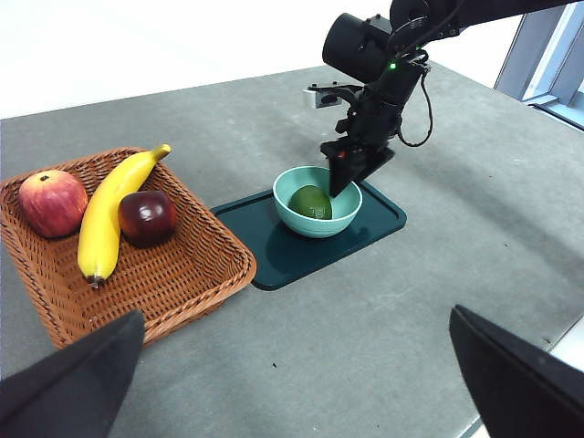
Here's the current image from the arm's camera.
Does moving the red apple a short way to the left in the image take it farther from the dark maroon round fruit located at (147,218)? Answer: yes
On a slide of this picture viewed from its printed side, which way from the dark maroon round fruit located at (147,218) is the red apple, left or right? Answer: left
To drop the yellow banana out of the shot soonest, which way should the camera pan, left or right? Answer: right
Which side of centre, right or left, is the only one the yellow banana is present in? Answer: left
